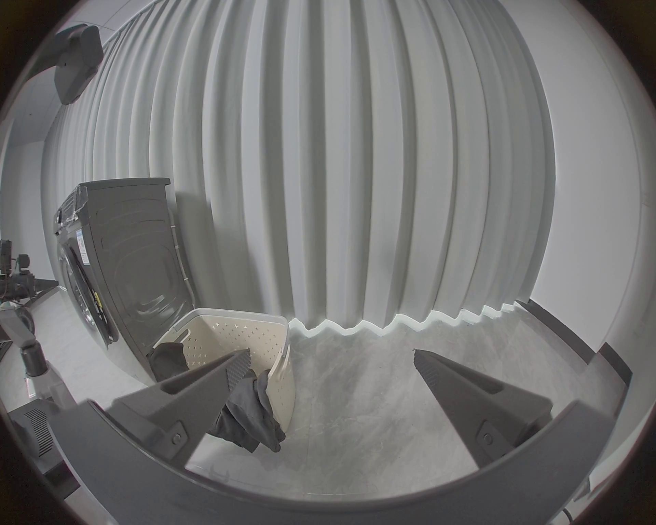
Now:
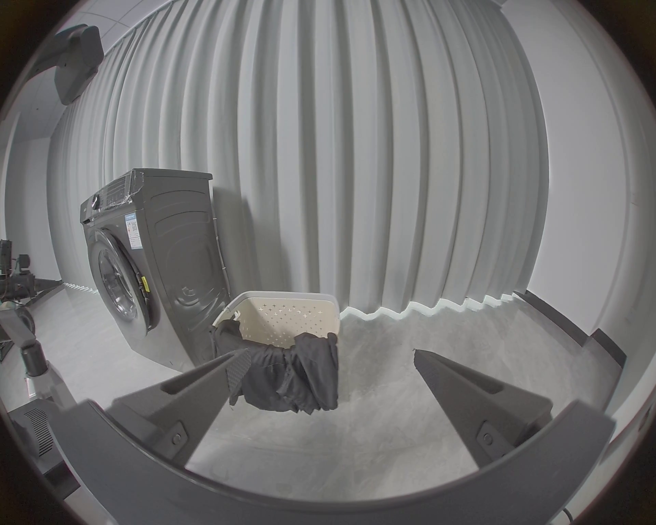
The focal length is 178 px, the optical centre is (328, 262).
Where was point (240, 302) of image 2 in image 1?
[190, 320]
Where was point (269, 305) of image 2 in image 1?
[221, 323]
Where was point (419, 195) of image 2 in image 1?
[403, 192]
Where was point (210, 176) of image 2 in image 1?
[168, 181]
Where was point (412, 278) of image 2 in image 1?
[397, 289]
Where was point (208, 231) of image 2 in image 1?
[166, 240]
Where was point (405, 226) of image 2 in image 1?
[387, 230]
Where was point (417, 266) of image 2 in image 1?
[403, 275]
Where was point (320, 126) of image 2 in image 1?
[286, 118]
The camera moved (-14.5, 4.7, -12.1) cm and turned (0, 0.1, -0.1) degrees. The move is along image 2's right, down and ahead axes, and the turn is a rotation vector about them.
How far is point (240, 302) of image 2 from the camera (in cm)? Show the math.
In image 1: (190, 320)
Lens distortion: too large to triangulate
Depth by eye: about 63.2 cm
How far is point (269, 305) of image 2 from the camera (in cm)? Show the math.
In image 1: (221, 323)
Lens distortion: too large to triangulate
Depth by eye: about 68.0 cm
